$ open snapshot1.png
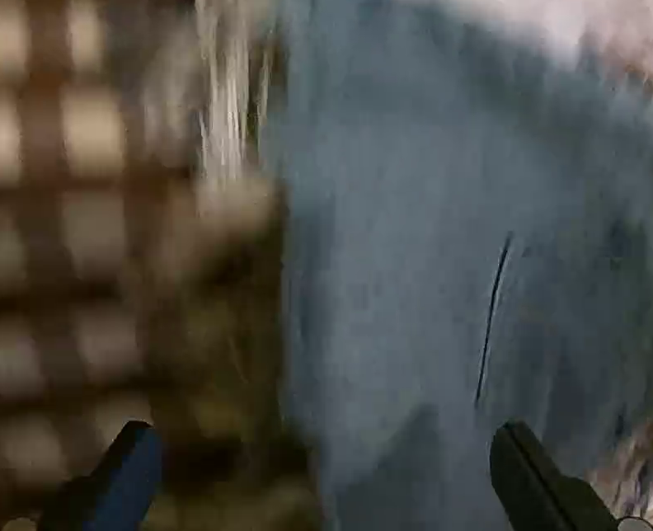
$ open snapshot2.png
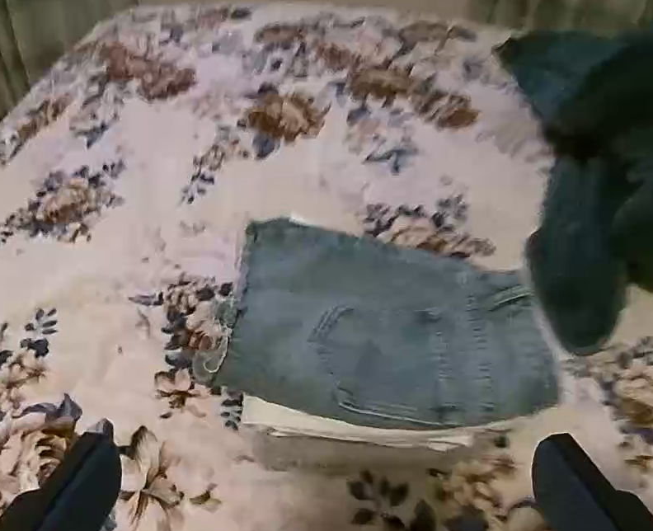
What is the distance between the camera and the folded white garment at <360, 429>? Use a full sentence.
The distance between the lens and the folded white garment at <360, 429> is 17 in.

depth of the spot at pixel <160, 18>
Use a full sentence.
The range from the camera to the spot at pixel <160, 18> is 49 in.

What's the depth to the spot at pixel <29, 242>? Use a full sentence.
Measured from the camera, the spot at pixel <29, 242> is 27 in away.

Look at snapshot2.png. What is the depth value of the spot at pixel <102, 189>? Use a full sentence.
The z-distance from the camera to the spot at pixel <102, 189> is 31 in.

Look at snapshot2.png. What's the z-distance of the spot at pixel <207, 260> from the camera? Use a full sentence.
From where the picture was taken, the spot at pixel <207, 260> is about 27 in away.

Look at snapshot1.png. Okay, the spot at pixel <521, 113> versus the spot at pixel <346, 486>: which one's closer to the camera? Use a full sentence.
The spot at pixel <521, 113> and the spot at pixel <346, 486> differ in depth, and the closer of them is the spot at pixel <346, 486>.

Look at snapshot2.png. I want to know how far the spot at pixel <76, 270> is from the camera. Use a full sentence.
The photo places the spot at pixel <76, 270> at a depth of 26 in.

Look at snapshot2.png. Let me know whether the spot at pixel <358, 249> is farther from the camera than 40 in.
no

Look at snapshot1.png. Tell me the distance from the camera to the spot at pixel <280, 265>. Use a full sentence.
Along the camera's viewing axis, the spot at pixel <280, 265> is 6 in out.

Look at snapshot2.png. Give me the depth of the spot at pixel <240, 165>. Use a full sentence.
Along the camera's viewing axis, the spot at pixel <240, 165> is 32 in out.

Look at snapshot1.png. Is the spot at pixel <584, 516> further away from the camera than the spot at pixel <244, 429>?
no

